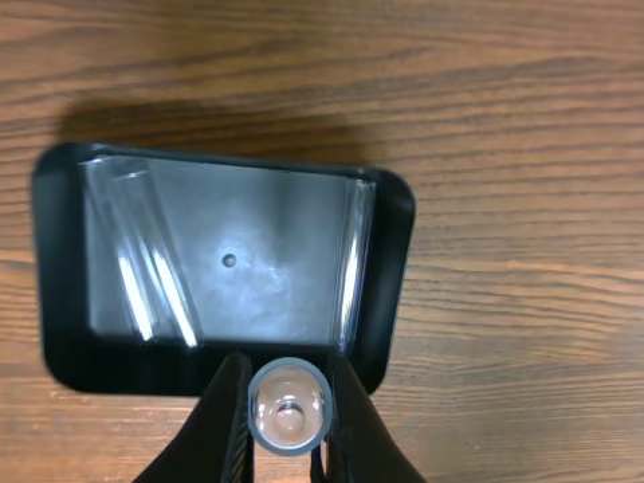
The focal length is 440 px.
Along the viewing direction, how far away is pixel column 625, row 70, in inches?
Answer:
10.5
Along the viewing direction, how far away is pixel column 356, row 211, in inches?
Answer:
10.2
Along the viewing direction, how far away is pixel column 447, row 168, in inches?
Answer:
10.4
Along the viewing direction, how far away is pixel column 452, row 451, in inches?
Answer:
12.6
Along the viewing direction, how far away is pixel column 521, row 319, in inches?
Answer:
11.8
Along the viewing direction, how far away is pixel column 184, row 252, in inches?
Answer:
9.8
